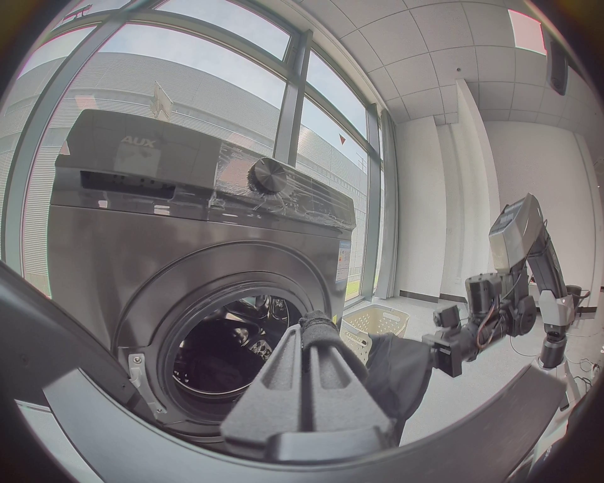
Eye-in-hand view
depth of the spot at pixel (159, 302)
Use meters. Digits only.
0.16
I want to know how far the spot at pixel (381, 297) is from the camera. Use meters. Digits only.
1.99
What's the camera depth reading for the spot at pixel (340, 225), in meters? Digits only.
0.39
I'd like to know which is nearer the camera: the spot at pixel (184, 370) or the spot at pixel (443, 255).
spot at pixel (184, 370)
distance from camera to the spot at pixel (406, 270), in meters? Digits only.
2.08
